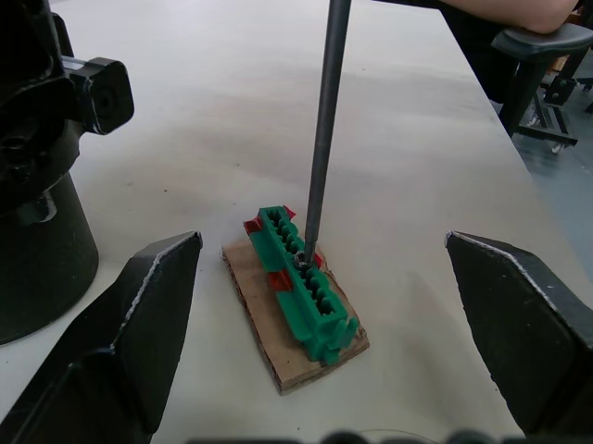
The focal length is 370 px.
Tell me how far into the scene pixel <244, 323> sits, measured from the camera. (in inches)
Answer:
Estimated at 4.0 inches.
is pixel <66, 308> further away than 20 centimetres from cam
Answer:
No
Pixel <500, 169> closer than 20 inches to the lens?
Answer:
Yes
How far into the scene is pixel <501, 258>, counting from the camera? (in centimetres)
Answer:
It's roughly 7.5 centimetres from the lens.
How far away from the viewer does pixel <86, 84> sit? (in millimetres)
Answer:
That's 66 millimetres.
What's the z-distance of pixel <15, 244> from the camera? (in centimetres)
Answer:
It's about 8.0 centimetres away.
